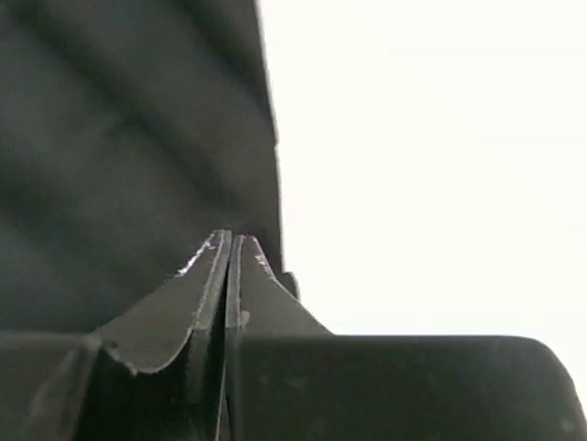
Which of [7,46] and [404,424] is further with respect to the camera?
[7,46]

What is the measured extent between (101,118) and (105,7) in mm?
56

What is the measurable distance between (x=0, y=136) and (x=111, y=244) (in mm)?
72

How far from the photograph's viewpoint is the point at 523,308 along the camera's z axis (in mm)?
327

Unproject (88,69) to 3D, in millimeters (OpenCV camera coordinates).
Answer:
(-102, -75, 262)

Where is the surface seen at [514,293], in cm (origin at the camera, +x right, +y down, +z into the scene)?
(12.7, 4.1, 32.6)

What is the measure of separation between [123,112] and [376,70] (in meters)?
0.14

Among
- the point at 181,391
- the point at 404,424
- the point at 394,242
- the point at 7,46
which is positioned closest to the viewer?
the point at 404,424

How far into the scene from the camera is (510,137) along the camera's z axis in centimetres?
33.0

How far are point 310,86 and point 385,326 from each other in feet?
0.45

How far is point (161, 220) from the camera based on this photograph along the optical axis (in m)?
0.27

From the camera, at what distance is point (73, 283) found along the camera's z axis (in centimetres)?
25.4

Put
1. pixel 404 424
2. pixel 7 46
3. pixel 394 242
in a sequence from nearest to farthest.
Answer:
pixel 404 424
pixel 7 46
pixel 394 242

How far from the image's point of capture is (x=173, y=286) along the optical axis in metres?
0.10

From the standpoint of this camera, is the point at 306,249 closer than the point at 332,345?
No

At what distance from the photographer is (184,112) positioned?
274 mm

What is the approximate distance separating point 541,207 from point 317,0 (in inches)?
7.03

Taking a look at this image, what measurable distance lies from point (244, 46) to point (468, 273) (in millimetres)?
177

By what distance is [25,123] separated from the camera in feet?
0.82

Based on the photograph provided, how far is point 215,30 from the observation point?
0.28 metres

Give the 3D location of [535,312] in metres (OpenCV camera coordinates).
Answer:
(0.140, 0.053, 0.329)

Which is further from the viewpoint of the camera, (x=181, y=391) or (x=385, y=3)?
(x=385, y=3)

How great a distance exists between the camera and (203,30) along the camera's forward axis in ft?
0.92
